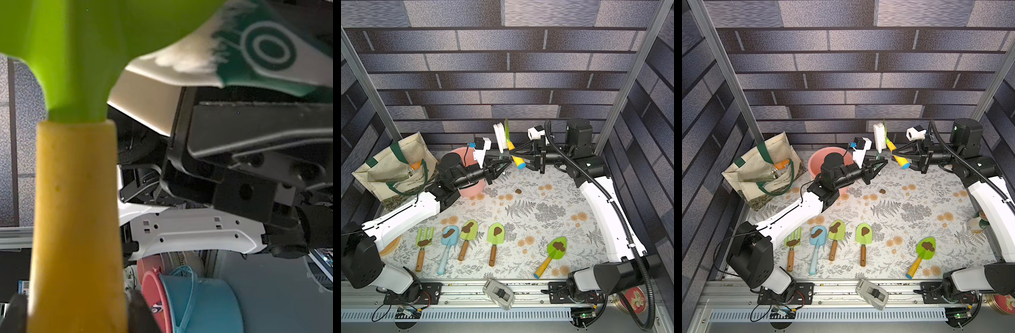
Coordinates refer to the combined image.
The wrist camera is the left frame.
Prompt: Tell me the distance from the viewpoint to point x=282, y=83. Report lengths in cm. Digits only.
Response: 12.4

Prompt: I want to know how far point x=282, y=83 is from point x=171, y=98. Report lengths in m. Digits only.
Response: 0.062

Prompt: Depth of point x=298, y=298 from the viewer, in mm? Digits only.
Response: 781

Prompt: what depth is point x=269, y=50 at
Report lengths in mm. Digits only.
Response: 120

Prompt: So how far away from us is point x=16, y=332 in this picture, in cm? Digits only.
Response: 7.8

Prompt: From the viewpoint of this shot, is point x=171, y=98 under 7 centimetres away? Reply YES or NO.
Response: NO

